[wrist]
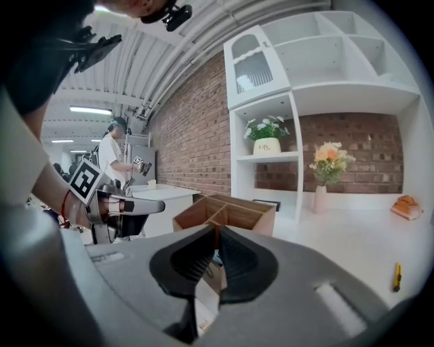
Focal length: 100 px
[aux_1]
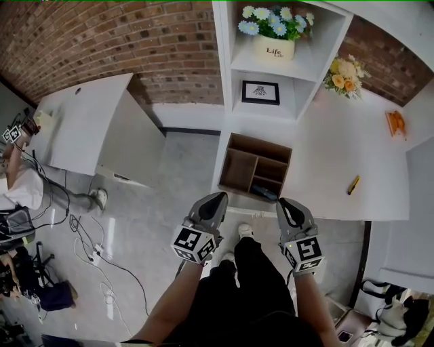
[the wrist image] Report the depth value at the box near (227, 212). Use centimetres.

About 23.1cm.

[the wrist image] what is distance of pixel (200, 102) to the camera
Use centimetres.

107.9cm, roughly.

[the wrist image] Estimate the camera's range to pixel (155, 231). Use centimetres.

Roughly 79.4cm from the viewpoint.

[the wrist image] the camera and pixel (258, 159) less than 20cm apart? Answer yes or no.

No.

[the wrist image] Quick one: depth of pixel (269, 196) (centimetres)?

It's roughly 56.3cm from the lens.

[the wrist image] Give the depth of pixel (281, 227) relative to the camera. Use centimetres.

I'd estimate 28.4cm.

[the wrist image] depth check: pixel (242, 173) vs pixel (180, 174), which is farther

Pixel (180, 174) is further away.

